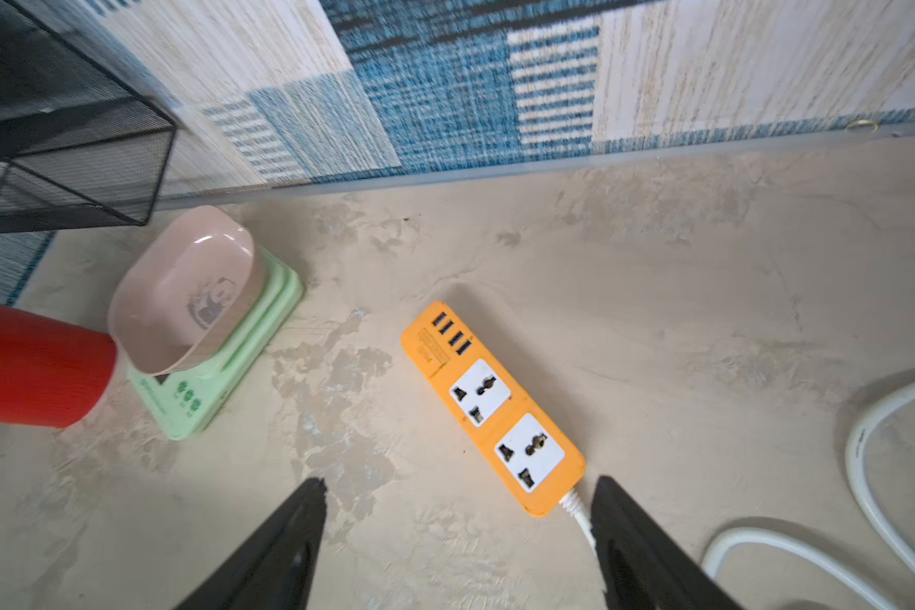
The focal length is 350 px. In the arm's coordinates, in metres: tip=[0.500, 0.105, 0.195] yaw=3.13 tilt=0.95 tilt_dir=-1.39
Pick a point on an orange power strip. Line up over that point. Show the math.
Orange power strip: pixel (535, 458)
Where the gripper would land: (521, 497)
Error right in the image ≈ 0.011 m
Error up in the image ≈ 0.022 m
Image right, in the arm's axes = (cos(yaw), sin(yaw)) = (cos(3.13), sin(3.13)) = (-1.000, 0.012)
Image up, in the arm's axes = (-sin(yaw), cos(yaw)) = (-0.012, -1.000)
Move = error right * image right + error up * image up = 0.011 * (-1.000, 0.012) + 0.022 * (-0.012, -1.000) = (-0.011, -0.022) m
Target = tip + move = (0.500, 0.105) + (-0.011, -0.022) = (0.489, 0.083) m
Distance to move = sqrt((-0.011)^2 + (-0.022)^2) = 0.025 m
Already lined up (within 0.02 m)? 0.025 >= 0.02, so no
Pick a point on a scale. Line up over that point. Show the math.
Scale: pixel (185, 398)
Where the gripper would land: (521, 497)
Error right in the image ≈ -0.321 m
Error up in the image ≈ 0.077 m
Image right, in the arm's axes = (cos(yaw), sin(yaw)) = (cos(3.13), sin(3.13)) = (-1.000, 0.012)
Image up, in the arm's axes = (-sin(yaw), cos(yaw)) = (-0.012, -1.000)
Move = error right * image right + error up * image up = -0.321 * (-1.000, 0.012) + 0.077 * (-0.012, -1.000) = (0.320, -0.081) m
Target = tip + move = (0.500, 0.105) + (0.320, -0.081) = (0.820, 0.024) m
Distance to move = sqrt(0.320^2 + (-0.081)^2) = 0.330 m
Already lined up (within 0.02 m)? 0.330 >= 0.02, so no
